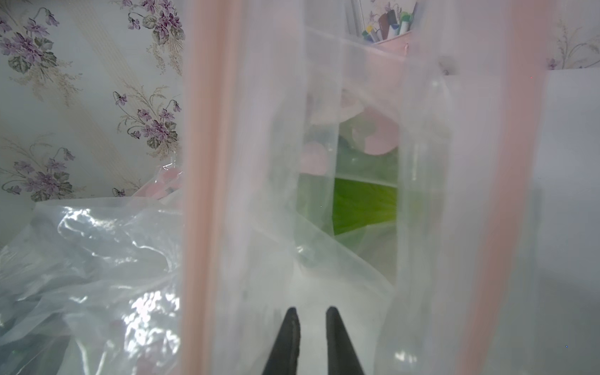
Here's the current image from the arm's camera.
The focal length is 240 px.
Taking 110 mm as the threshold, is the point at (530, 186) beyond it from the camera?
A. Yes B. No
A.
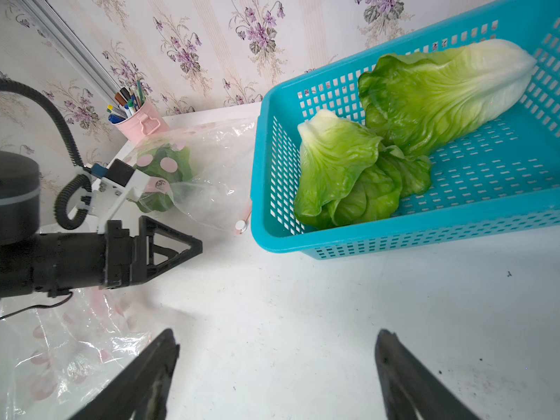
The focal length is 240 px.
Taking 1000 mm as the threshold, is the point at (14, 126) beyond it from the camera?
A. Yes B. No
B.
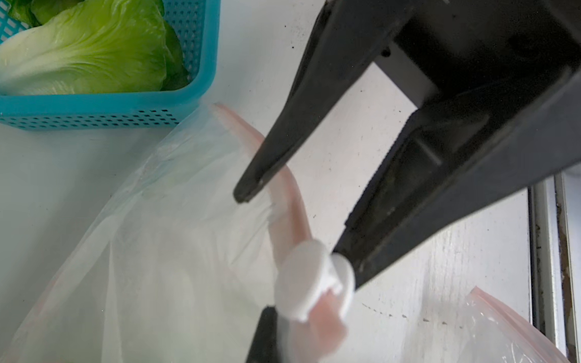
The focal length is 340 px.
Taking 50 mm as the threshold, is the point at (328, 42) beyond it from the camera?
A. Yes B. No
A.
